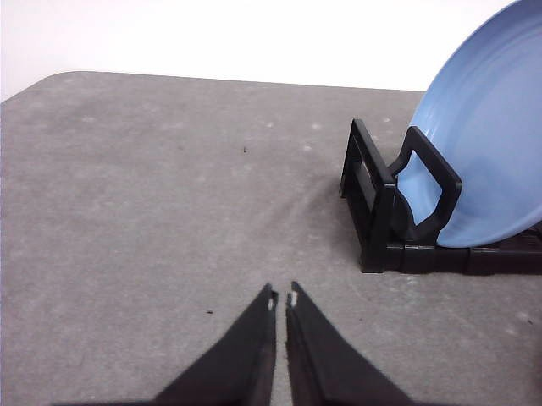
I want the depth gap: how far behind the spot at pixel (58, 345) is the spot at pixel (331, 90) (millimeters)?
458

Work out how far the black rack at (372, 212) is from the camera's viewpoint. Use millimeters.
277

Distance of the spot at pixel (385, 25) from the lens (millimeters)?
651

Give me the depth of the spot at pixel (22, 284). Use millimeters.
271

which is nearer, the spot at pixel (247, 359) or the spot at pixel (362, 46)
spot at pixel (247, 359)

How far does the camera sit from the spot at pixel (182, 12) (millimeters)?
640

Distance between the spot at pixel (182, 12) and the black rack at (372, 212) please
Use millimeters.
538

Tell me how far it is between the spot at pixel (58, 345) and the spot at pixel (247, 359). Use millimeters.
206

